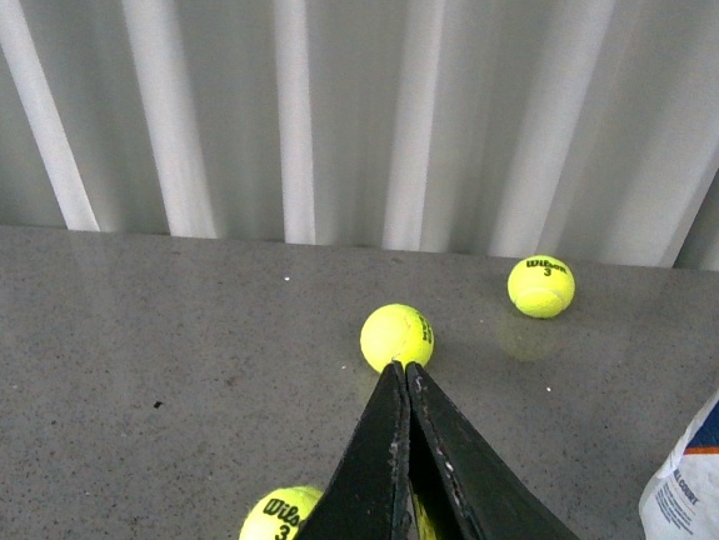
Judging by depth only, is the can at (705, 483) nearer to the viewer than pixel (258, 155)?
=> Yes
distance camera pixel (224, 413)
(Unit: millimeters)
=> 420mm
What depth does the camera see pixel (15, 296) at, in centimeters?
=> 53.9cm
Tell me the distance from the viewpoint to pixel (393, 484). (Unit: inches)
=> 2.6in
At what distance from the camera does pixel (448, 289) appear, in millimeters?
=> 602mm
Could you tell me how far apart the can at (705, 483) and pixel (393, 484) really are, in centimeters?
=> 31.6cm
